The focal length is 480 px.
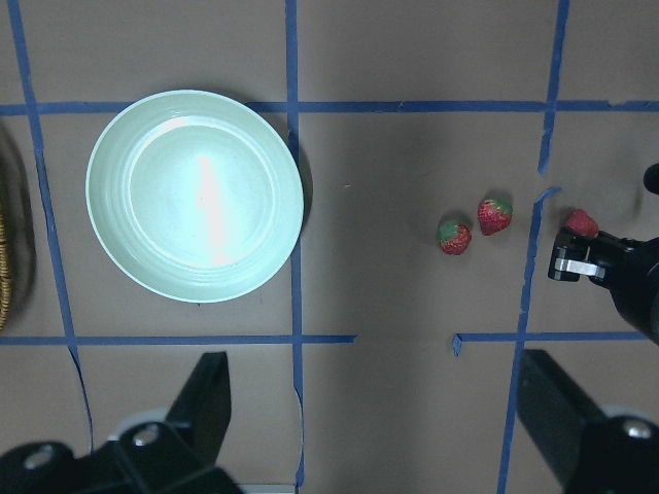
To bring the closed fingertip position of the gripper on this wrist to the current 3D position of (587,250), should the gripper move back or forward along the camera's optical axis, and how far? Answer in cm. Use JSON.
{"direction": "forward", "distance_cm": 22.1}

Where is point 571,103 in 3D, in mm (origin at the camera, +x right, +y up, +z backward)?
(217, 131, -445)

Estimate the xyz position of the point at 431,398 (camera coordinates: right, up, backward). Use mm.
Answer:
(104, -171, -534)

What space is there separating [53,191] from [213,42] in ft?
0.690

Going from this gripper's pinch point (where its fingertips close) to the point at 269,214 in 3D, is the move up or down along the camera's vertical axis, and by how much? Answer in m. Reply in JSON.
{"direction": "up", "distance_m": 0.068}

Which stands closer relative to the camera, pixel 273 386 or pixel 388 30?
pixel 388 30

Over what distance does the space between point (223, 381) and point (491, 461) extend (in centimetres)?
52.0

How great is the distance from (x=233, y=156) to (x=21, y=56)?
0.204m

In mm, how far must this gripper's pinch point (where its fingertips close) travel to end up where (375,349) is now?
365

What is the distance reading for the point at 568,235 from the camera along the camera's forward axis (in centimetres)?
41.7

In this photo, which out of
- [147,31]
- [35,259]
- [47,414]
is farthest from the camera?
[47,414]

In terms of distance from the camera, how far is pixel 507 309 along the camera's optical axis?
1.656ft

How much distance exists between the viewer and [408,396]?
53.3cm

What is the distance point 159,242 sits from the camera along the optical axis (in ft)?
1.537

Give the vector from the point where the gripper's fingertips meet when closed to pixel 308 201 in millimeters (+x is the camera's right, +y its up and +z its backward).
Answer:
(-40, 81, -308)

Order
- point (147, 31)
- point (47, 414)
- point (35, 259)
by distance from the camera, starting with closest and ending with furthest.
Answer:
point (147, 31) < point (35, 259) < point (47, 414)

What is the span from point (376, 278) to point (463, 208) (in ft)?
0.365

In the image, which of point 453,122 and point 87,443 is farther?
point 87,443

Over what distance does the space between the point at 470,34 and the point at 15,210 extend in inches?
17.99

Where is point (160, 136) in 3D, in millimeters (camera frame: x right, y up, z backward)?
(-162, 99, -439)

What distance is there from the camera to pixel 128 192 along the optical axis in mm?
453

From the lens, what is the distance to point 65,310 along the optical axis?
496 mm

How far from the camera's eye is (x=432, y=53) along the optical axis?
1.411ft

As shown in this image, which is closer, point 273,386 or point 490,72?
point 490,72

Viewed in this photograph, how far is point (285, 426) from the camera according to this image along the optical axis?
542 mm

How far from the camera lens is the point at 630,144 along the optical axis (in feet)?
1.501
